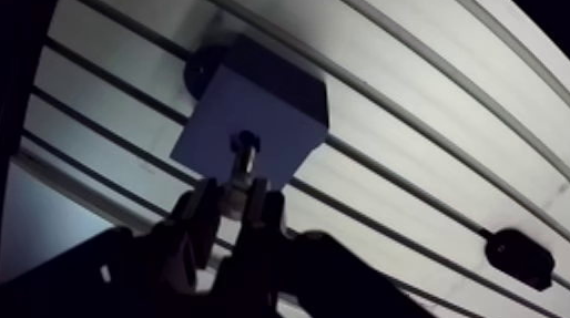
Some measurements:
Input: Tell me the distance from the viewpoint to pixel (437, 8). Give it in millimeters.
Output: Approx. 274mm.
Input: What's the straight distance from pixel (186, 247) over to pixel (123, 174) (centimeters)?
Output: Approx. 25.9cm.
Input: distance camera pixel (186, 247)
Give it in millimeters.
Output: Approx. 134mm.
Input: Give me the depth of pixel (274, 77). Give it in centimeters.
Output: Approx. 26.4cm.
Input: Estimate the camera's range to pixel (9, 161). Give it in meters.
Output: Approx. 0.352m.
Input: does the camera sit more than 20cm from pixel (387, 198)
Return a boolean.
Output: True
